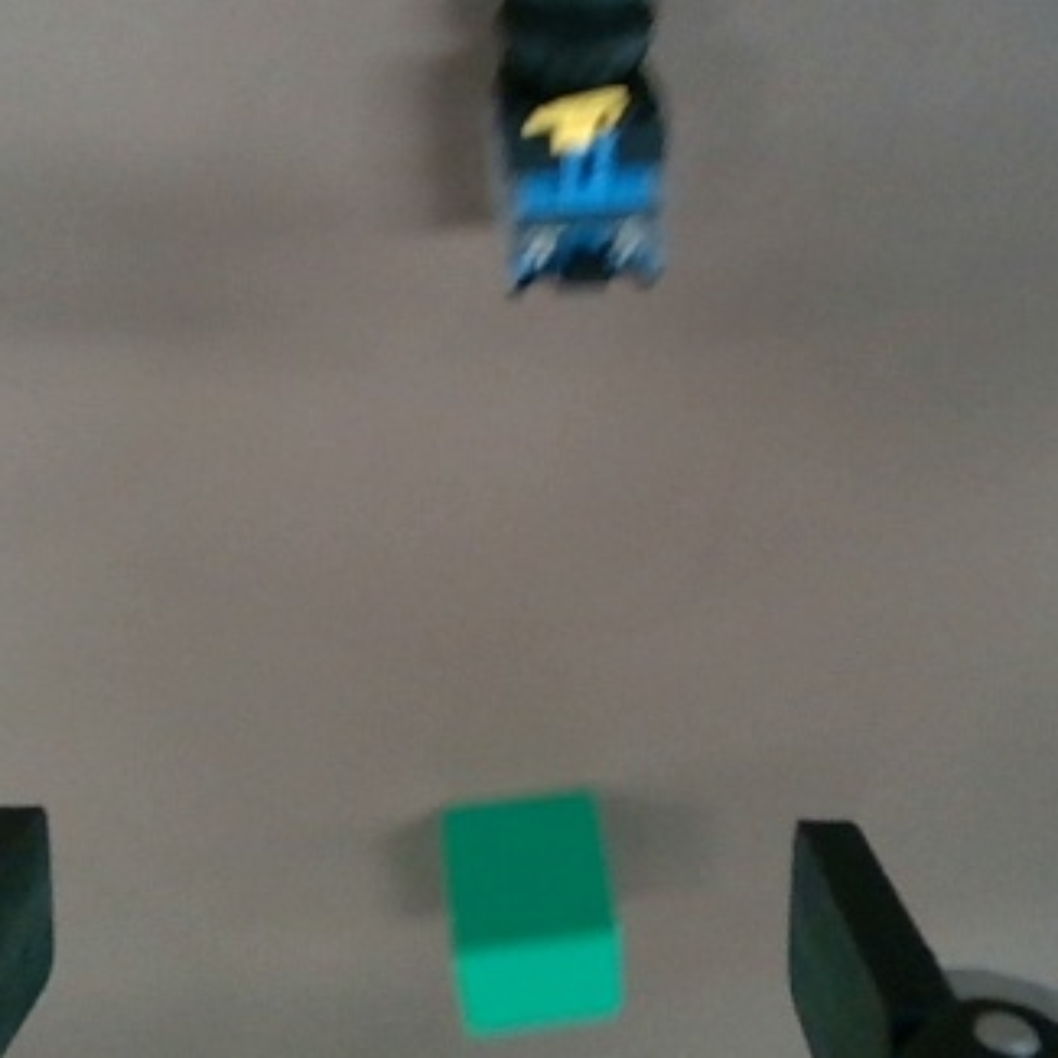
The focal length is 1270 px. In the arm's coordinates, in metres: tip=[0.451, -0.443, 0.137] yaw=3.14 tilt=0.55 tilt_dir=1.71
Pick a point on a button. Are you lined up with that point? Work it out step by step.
Button: pixel (574, 60)
Where the gripper would land: (389, 304)
Error right in the image ≈ 0.036 m
Error up in the image ≈ 0.066 m
Image right, in the arm's axes = (cos(yaw), sin(yaw)) = (cos(3.14), sin(3.14)) = (-1.000, 0.002)
Image up, in the arm's axes = (-sin(yaw), cos(yaw)) = (-0.002, -1.000)
Move = error right × image right + error up × image up = 0.036 × (-1.000, 0.002) + 0.066 × (-0.002, -1.000) = (-0.036, -0.066) m
New position = tip + move = (0.451, -0.443) + (-0.036, -0.066) = (0.415, -0.509) m
Length of the move = √((-0.036)² + (-0.066)²) = 0.075 m
Lined up (within 0.02 m)? 0.075 ≥ 0.02, so no
